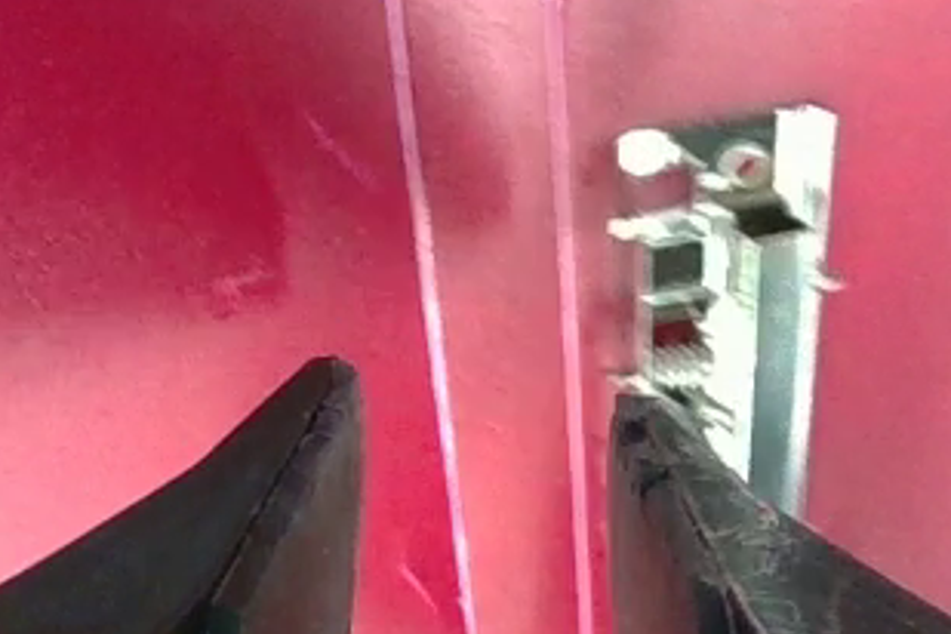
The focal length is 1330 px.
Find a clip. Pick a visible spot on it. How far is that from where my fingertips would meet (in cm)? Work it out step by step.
Where the fingertips would meet: pixel (479, 416), depth ≈ 14.9 cm
Clip: pixel (727, 281), depth ≈ 18.1 cm
Ahead = object depth - fingertip depth = 18.1 - 14.9 = 3.2 cm
Right of the fingertips ≈ 3.3 cm
Down from the fingertips ≈ -1.4 cm
Total distance = sqrt(ahead^2 + right^2 + down^2) = sqrt(3.2^2 + 3.3^2 + (-1.4)^2) = 4.8 cm
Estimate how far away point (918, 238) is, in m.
0.188
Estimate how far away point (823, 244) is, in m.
0.183
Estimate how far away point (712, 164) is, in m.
0.171
